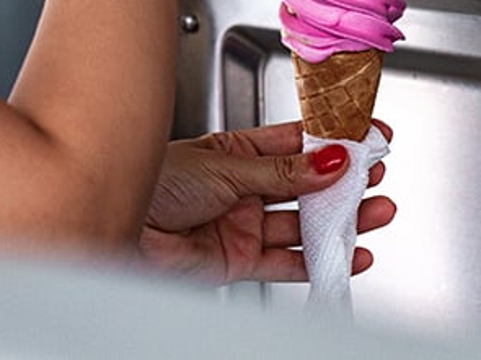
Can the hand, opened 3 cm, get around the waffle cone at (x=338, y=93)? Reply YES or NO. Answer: NO
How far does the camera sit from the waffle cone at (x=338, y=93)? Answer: I'd estimate 155.1 cm.
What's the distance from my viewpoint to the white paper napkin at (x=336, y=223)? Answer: Roughly 159.3 cm from the viewpoint.
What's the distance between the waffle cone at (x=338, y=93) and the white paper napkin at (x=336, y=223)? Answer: About 9.3 cm, straight-line.
